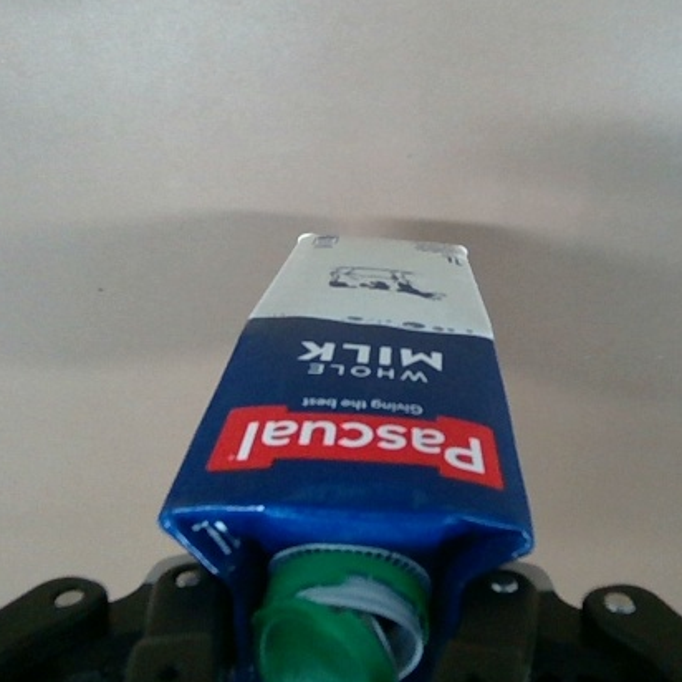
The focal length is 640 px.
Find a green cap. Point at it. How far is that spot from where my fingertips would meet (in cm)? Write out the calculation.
Where the fingertips would meet: at (357, 551), depth ≈ 16.4 cm
Green cap: at (335, 624), depth ≈ 11.2 cm
Ahead = object depth - fingertip depth = 11.2 - 16.4 = -5.2 cm
Right of the fingertips ≈ -0.1 cm
Down from the fingertips ≈ -0.7 cm
Straight-line distance = √(ahead² + right² + down²) = √((-5.2)² + (-0.1)² + (-0.7)²) = 5.2 cm
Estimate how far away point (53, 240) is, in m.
0.384
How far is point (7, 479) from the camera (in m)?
0.442
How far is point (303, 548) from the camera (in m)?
0.119
